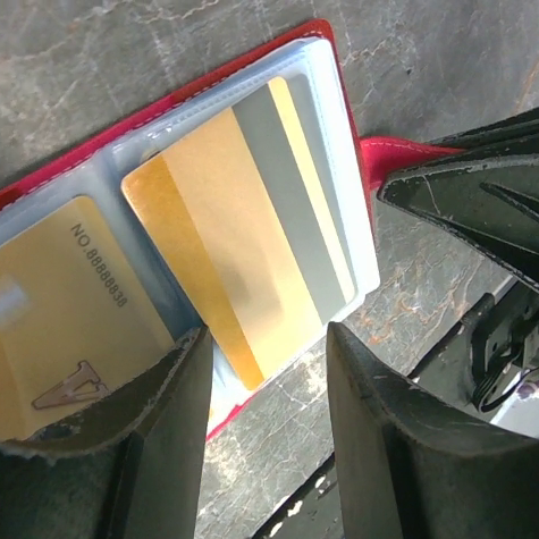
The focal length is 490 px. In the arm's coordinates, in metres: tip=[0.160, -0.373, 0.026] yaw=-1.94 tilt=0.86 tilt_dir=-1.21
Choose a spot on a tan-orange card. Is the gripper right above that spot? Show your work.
Tan-orange card: at (38, 329)
Going straight down, the gripper lands at: (253, 327)
Gap right in the picture ≈ -0.061 m
Gap up in the picture ≈ 0.018 m
Picture right, in the arm's axes = (cos(yaw), sin(yaw)) = (cos(-1.94), sin(-1.94)) = (-0.361, -0.933)
Picture up, in the arm's axes = (-sin(yaw), cos(yaw)) = (0.933, -0.361)
Move = gap right · picture right + gap up · picture up = -0.061 · (-0.361, -0.933) + 0.018 · (0.933, -0.361) = (0.039, 0.050) m
Target = tip + move = (0.160, -0.373) + (0.039, 0.050) = (0.199, -0.323) m
Distance to move = √(0.039² + 0.050²) = 0.063 m
Lined up (within 0.02 m)? 0.063 ≥ 0.02, so no
